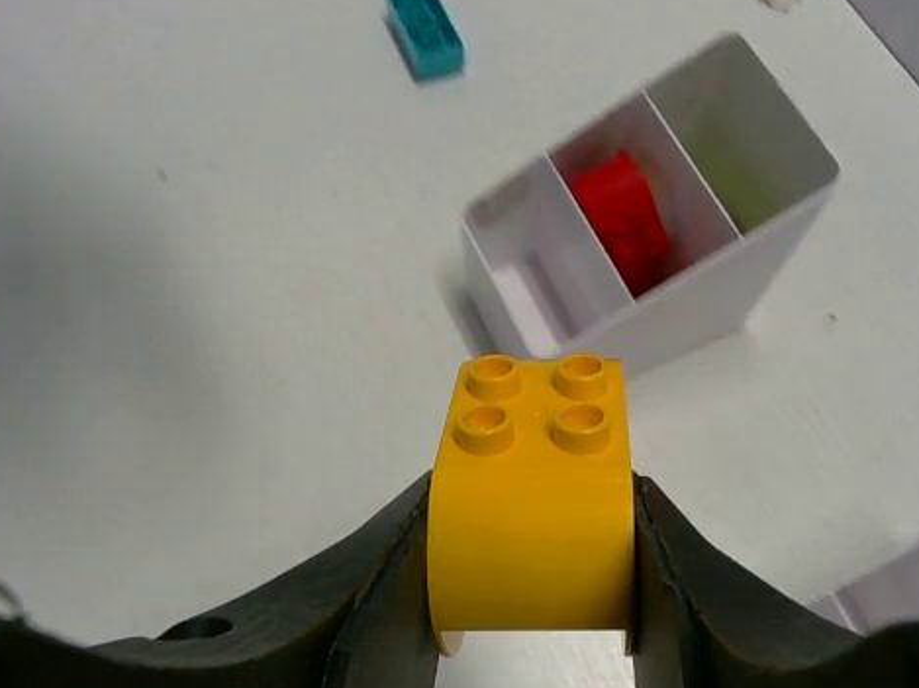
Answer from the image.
Calling sorted(objects, key=lambda o: o.y) on pixel coordinates with y pointing down, which is last, the yellow brick at (530,500) or the blue brick at (422,26)?
the yellow brick
Would the blue brick at (422,26) need a longer hook than the yellow brick at (530,500) to pull it in to the camera?
yes
